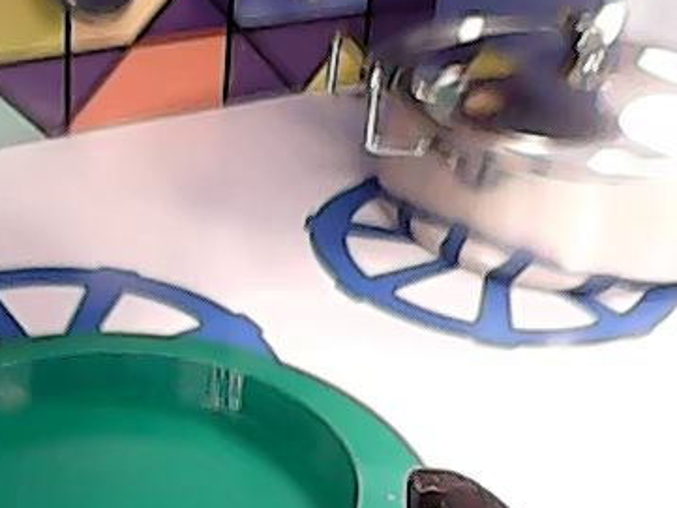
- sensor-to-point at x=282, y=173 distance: 0.382 m.
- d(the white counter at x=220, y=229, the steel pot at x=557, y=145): 0.098 m.
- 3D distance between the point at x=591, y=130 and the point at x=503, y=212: 0.030 m.
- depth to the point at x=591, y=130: 0.308 m.
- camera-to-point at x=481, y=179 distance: 0.309 m.
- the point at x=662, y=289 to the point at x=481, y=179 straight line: 0.064 m.
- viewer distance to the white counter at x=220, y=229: 0.343 m.
